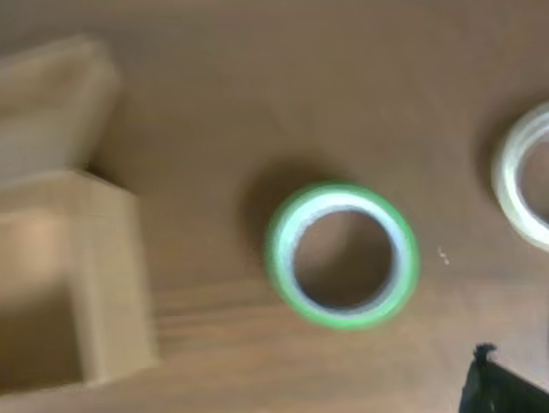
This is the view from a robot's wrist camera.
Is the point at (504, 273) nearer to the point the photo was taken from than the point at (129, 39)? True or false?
True.

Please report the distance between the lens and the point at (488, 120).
39.2 cm.

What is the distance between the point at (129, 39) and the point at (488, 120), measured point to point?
29.2 cm.

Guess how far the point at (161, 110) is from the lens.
42.2 cm.

